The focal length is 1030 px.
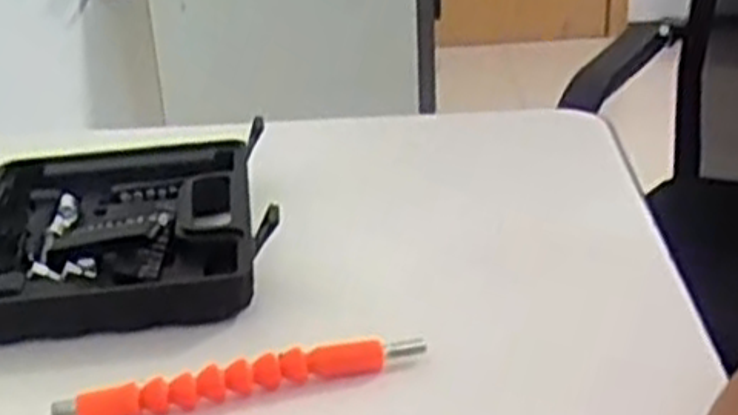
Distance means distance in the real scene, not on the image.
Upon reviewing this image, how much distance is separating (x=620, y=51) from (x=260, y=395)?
86.5 cm

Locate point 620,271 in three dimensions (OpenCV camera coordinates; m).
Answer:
(0.130, 0.034, 0.553)

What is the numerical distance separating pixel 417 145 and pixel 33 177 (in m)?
0.275

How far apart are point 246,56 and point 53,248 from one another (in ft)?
3.197

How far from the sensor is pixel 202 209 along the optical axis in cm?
61.9

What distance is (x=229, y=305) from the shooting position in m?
0.511

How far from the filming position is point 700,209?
127.2 cm

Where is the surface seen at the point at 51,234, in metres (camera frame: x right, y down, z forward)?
(-0.184, 0.015, 0.584)

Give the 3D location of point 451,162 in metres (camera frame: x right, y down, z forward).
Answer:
(0.057, -0.032, 0.746)

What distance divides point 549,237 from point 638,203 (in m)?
0.054

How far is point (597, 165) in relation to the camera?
0.719m

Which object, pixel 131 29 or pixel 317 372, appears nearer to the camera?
pixel 317 372

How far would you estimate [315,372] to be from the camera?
0.459 meters

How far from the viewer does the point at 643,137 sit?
4.282 ft

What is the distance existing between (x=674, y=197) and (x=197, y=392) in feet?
3.169

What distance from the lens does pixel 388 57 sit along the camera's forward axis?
156.7 centimetres

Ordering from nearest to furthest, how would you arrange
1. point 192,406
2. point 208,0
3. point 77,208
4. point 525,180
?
point 192,406 < point 77,208 < point 525,180 < point 208,0

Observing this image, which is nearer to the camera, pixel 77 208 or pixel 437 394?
pixel 437 394

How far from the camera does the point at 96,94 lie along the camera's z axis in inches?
60.61

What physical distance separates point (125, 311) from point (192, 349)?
3.9cm

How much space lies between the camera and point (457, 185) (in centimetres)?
73.3

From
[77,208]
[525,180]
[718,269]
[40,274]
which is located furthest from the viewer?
[718,269]

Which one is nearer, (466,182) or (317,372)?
(317,372)
